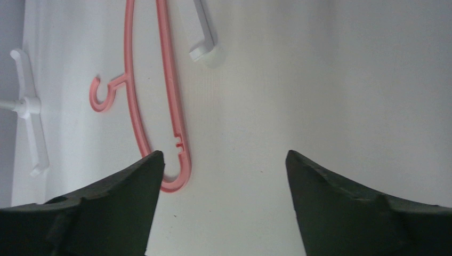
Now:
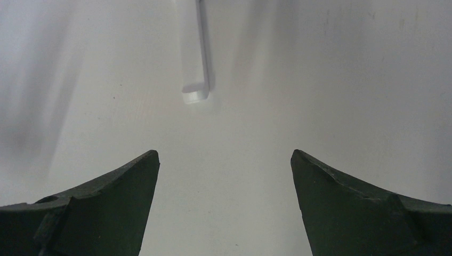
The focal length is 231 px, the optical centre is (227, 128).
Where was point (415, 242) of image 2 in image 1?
on the gripper
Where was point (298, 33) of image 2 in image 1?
out of view
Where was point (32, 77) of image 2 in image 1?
[98, 82]
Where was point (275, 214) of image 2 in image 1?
[290, 136]
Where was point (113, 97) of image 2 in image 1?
[148, 77]
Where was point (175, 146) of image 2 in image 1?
[196, 100]
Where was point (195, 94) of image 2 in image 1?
[197, 50]
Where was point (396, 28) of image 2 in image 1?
out of view
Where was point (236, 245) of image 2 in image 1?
[260, 170]
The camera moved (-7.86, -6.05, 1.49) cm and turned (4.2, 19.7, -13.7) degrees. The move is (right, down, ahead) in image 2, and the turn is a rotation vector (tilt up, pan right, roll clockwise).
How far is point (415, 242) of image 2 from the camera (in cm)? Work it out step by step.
Same point in image 1: it moves with the camera, so can't triangulate
Depth by eye: about 5.6 cm
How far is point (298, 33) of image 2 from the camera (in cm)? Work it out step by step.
Same point in image 1: out of view, so can't triangulate
Depth by eye: about 29.1 cm
